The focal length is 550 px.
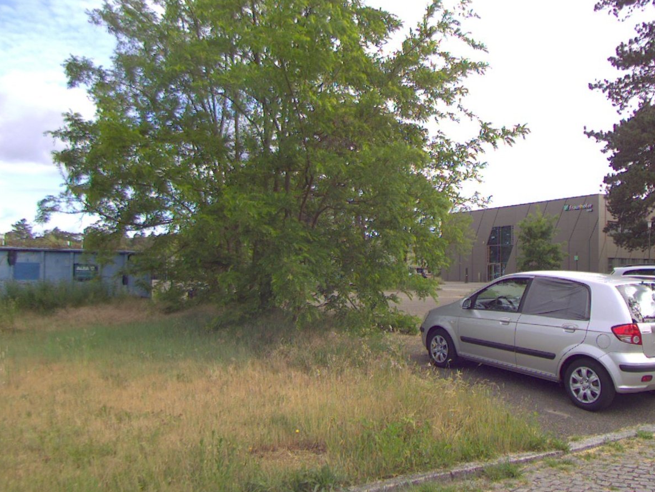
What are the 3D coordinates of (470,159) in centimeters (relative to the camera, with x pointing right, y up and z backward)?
(330, 192, -1247)

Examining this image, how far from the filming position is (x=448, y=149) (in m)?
10.3

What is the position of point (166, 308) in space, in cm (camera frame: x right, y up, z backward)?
(-315, -118, -1090)

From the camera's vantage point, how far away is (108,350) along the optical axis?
829cm

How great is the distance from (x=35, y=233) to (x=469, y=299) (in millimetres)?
13123

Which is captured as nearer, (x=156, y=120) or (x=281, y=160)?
(x=281, y=160)

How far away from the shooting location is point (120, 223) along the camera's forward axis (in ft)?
44.6

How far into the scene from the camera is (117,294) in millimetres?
14389

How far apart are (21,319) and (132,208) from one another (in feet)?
10.9

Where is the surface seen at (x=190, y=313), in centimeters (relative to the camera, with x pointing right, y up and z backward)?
(-261, -124, -1059)

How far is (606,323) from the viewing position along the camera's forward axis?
19.2 feet

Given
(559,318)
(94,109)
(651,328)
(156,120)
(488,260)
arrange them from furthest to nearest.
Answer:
(488,260), (156,120), (94,109), (559,318), (651,328)

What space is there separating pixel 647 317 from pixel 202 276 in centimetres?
1042

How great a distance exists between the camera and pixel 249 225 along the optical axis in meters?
8.32

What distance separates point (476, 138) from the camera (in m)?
10.2

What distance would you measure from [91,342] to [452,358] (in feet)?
18.4

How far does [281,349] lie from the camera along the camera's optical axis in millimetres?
8560

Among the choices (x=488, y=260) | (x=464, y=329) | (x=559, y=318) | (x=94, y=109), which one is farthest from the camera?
(x=488, y=260)

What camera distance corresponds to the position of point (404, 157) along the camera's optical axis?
778 centimetres

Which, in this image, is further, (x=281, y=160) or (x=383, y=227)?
(x=281, y=160)

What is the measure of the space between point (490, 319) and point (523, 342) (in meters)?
0.60

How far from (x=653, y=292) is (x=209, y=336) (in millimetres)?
6478

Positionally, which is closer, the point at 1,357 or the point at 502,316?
the point at 502,316
